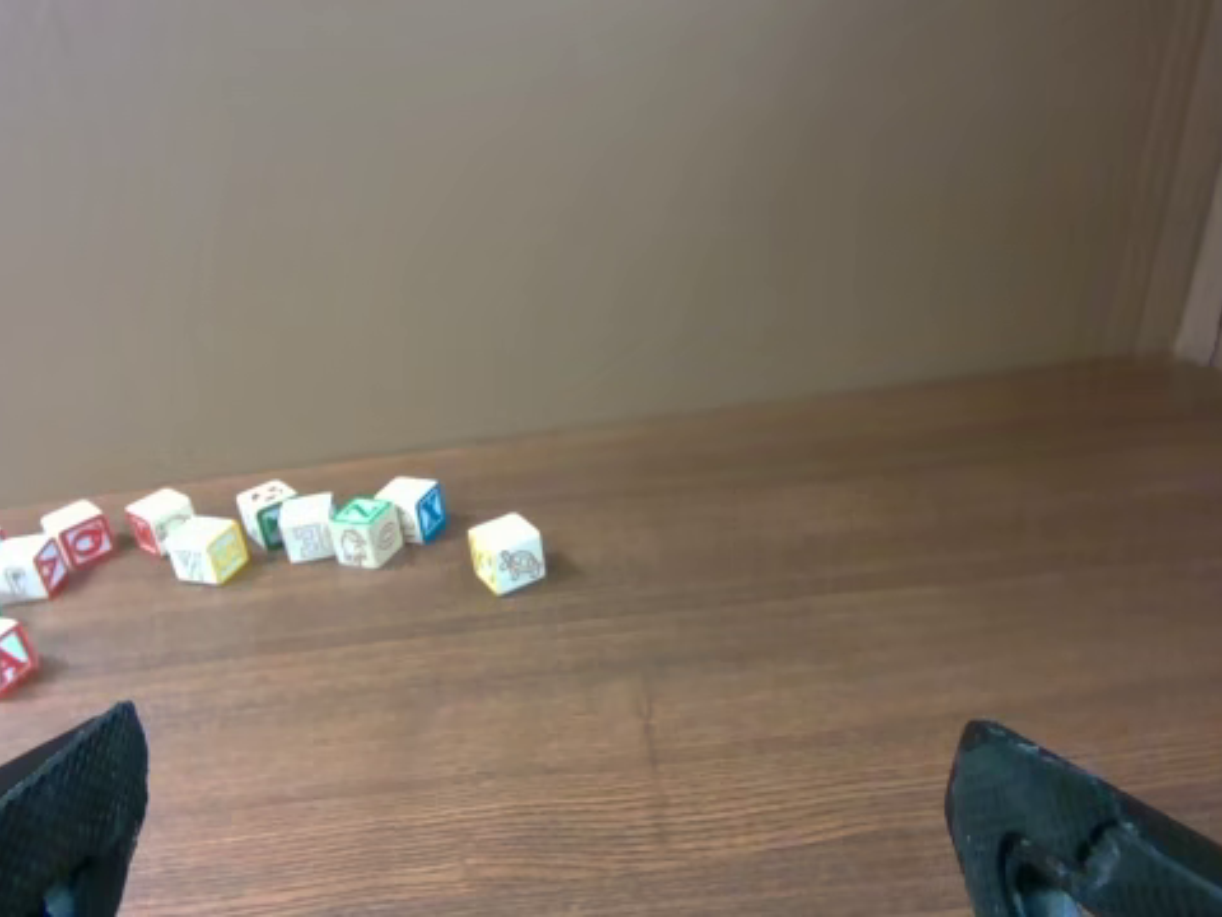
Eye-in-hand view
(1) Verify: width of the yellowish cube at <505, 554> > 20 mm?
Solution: yes
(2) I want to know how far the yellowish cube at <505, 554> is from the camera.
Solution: approx. 44.6 cm
